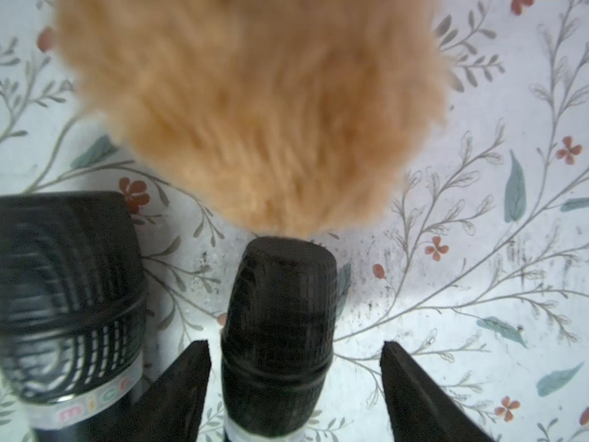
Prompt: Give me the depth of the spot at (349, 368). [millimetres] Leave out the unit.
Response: 134

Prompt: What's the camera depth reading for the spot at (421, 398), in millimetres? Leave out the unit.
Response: 72

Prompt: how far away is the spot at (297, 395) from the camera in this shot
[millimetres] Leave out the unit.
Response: 84

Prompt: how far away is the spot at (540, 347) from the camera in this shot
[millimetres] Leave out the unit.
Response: 145

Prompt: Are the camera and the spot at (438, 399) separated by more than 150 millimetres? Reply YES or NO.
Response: NO.

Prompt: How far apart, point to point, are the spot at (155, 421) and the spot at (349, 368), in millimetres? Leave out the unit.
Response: 98

